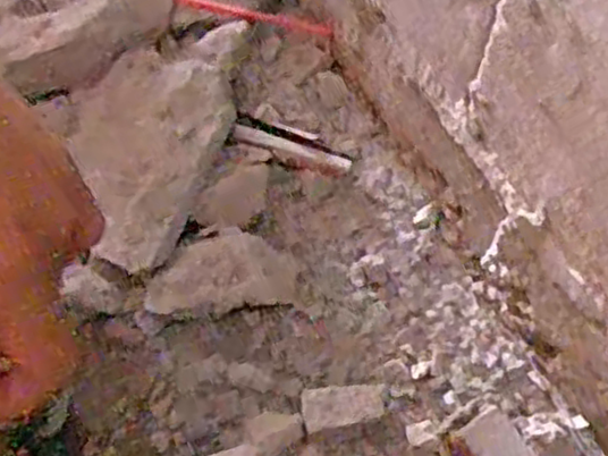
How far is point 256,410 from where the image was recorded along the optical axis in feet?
2.140

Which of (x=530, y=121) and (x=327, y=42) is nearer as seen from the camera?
(x=530, y=121)

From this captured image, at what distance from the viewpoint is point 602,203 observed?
46.6 centimetres

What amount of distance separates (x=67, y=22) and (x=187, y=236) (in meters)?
0.215

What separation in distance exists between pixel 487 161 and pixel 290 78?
0.270 meters

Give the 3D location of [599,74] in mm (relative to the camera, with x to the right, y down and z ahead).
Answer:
(149, -77, 414)

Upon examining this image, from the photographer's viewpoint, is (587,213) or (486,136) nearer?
(587,213)

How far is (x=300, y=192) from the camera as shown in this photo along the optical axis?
72.0 cm

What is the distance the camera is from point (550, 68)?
1.482 feet

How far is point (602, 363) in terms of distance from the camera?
0.545 meters

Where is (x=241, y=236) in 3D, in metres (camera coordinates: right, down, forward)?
(-0.053, 0.007, 0.674)

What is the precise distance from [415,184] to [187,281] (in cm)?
21.4

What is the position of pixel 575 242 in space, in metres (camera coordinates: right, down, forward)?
(0.170, 0.009, 0.512)

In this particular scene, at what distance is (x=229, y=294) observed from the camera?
2.173 feet

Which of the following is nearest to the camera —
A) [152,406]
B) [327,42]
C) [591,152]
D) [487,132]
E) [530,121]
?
[591,152]

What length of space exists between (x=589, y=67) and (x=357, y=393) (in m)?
0.335

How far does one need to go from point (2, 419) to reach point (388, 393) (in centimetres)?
30.6

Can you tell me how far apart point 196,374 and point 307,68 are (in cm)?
30.3

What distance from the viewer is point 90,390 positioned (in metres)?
0.640

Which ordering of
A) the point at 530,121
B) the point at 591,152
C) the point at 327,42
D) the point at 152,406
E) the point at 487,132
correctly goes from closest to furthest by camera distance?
1. the point at 591,152
2. the point at 530,121
3. the point at 487,132
4. the point at 152,406
5. the point at 327,42

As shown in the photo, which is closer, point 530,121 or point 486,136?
point 530,121

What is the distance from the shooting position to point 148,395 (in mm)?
649

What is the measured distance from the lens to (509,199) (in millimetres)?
554
